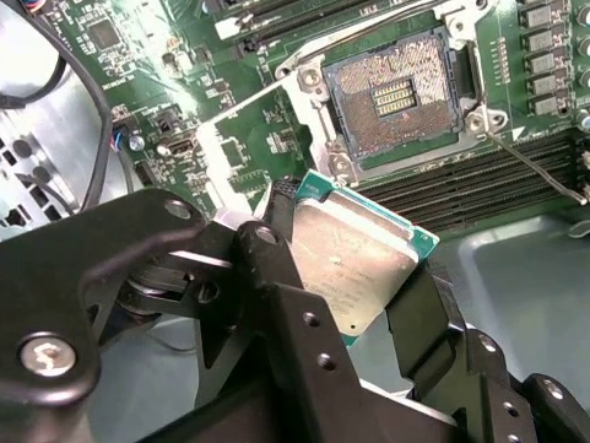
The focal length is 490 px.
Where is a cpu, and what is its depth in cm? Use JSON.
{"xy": [351, 264], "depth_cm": 14.8}
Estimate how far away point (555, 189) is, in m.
0.264
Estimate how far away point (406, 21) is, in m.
0.219
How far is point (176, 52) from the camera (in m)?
0.230
